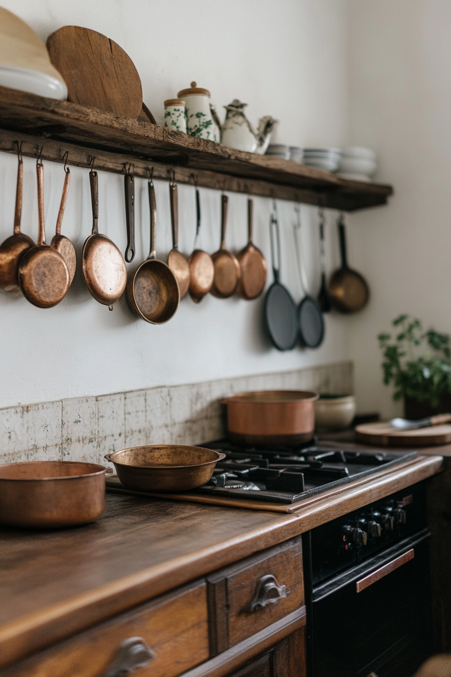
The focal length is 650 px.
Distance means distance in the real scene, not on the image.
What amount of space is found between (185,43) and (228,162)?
0.47 metres

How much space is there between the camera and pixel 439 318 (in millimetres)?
2668

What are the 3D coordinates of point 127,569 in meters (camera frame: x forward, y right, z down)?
(1.04, -0.16, 0.37)

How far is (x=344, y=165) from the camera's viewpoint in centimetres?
266

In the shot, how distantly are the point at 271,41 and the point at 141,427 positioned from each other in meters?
1.57

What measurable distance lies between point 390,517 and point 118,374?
0.84 m

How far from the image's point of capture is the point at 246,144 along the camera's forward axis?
2.03 meters

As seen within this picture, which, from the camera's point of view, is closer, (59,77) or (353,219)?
(59,77)

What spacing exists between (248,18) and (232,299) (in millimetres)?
1036

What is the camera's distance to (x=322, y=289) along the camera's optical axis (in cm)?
271

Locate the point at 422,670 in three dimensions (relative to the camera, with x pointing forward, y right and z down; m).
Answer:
(1.23, 0.37, 0.63)

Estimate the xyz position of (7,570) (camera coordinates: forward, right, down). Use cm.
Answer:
(106, -36, 38)

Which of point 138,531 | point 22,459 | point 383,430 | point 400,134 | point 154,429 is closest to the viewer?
point 138,531

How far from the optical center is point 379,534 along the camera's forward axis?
1.63 m

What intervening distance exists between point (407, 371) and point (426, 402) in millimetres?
143

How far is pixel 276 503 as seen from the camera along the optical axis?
1403 mm

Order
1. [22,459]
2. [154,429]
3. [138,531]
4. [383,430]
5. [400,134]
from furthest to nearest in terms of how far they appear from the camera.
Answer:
[400,134]
[383,430]
[154,429]
[22,459]
[138,531]

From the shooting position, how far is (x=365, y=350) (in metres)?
2.89

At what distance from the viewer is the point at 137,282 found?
1855 mm

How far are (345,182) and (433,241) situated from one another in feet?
1.63

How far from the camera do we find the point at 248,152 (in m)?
1.99

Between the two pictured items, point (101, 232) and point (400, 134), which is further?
point (400, 134)

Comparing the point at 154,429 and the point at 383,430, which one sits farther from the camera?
the point at 383,430
